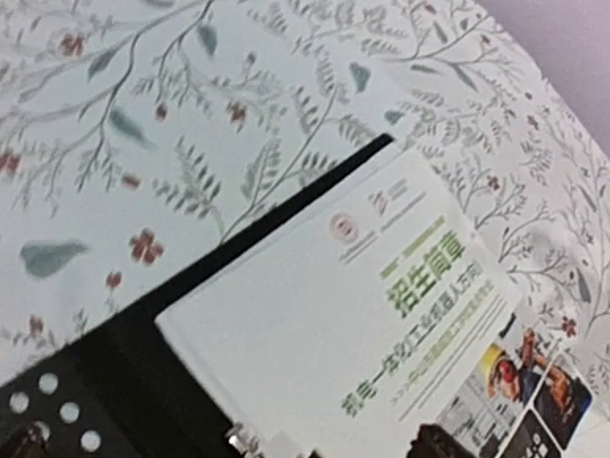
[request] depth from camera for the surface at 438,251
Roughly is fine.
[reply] About 34 centimetres from the camera.
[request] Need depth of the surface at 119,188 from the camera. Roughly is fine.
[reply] Looks like 25 centimetres.
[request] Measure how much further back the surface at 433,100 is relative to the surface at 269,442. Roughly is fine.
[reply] Around 19 centimetres, I think.
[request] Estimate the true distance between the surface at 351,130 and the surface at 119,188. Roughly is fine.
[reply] It's about 16 centimetres.
